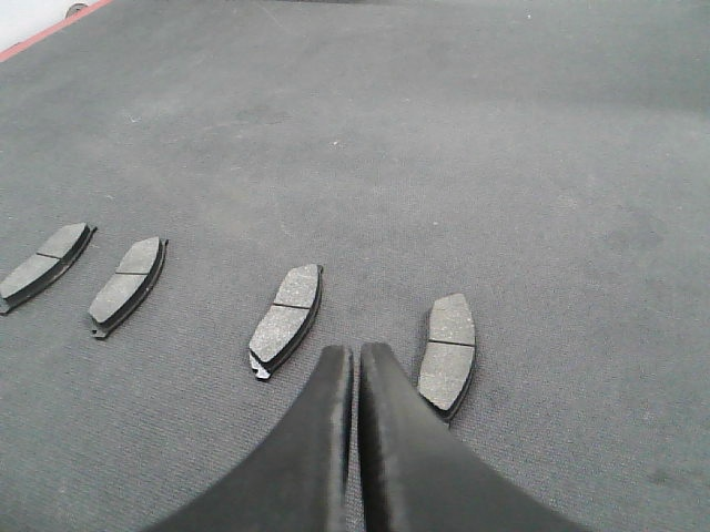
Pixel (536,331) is 0.0cm above the table.
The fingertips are 23.4cm off the table.
